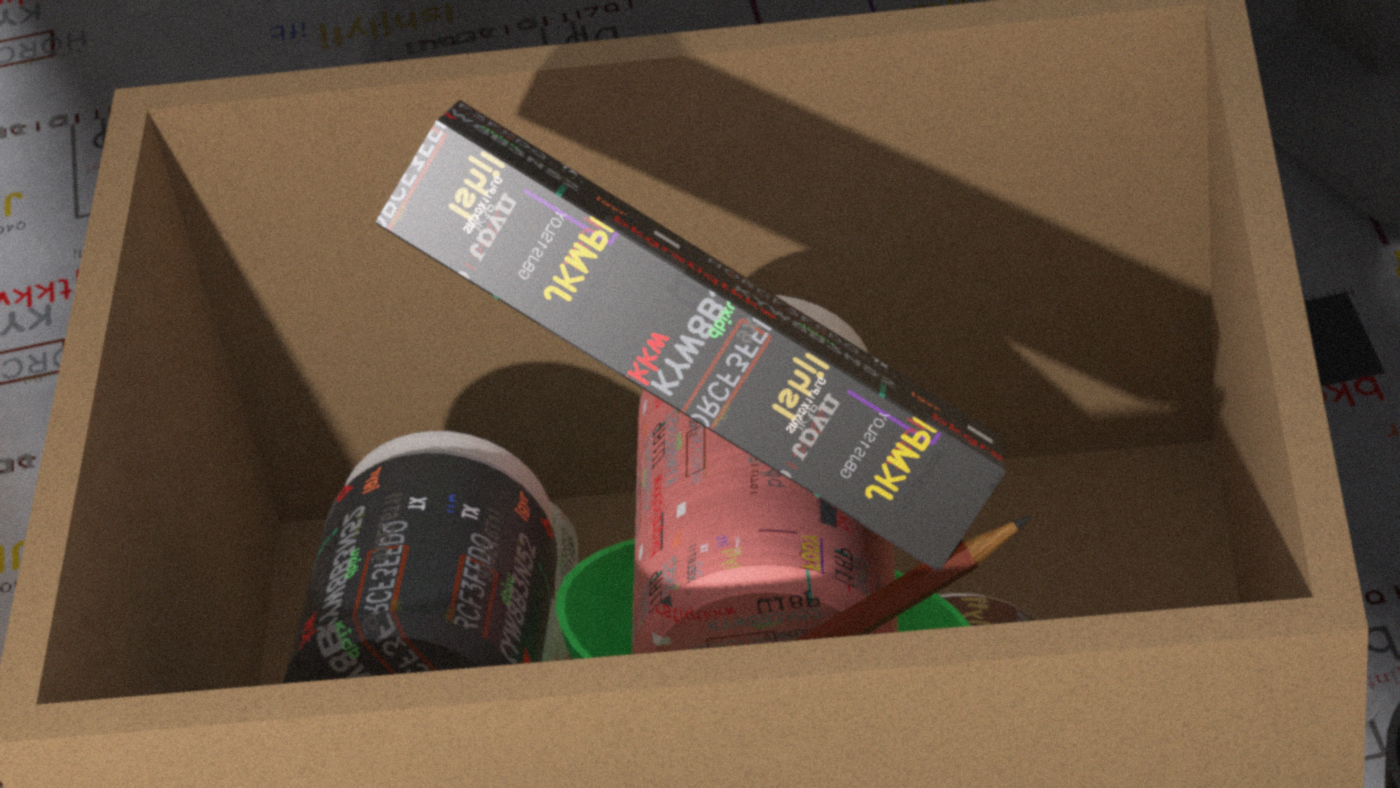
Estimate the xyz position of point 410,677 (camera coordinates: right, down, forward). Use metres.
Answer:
(-0.084, 0.083, 0.940)

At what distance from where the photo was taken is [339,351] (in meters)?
1.229

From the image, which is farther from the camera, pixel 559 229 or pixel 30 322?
pixel 30 322

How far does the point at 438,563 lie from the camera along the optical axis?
1.054 metres

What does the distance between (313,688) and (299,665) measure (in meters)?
0.103

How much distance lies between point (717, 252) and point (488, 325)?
9.4cm

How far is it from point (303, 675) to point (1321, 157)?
1.769 feet

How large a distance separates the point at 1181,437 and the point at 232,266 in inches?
14.70

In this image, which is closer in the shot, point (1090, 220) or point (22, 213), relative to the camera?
point (1090, 220)

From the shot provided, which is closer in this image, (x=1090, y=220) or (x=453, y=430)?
(x=1090, y=220)

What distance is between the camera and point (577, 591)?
1.100m

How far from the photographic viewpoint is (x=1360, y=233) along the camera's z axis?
4.398ft

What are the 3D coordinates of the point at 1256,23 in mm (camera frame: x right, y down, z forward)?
(247, -164, 1429)

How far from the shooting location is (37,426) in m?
1.359

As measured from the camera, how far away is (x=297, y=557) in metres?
1.281

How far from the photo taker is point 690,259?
3.315 ft

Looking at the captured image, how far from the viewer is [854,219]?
118.2cm
